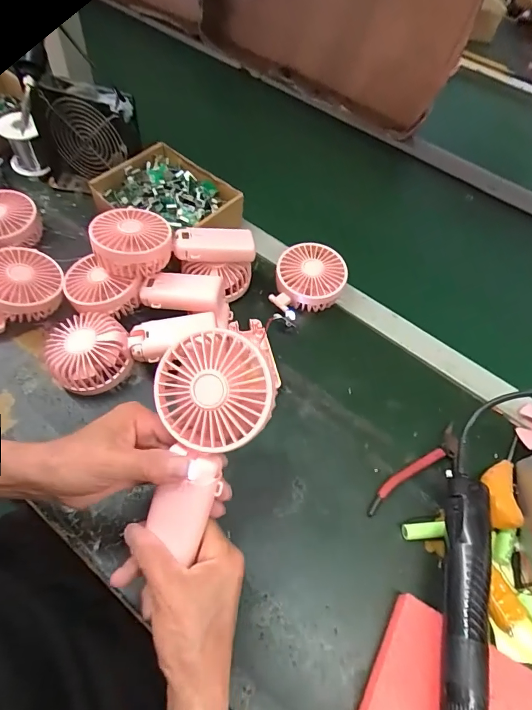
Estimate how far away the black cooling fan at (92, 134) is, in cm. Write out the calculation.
Edge pixels: (84, 83), (84, 193)
Real span: about 15.8 cm
Span in the image = 193 - 83 = 110 px
Focal length: about 430 px
Distance from the camera = focal length * real span / span in the image = 430 * 15.8 / 110 = 61.8 cm
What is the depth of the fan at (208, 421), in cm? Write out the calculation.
Edge pixels: (253, 329), (147, 528)
Real span: about 17.0 cm
Span in the image = sqrt((253 - 147)^2 + (528 - 329)^2) = 225 px
Distance from the camera = focal length * real span / span in the image = 430 * 17.0 / 225 = 32.5 cm
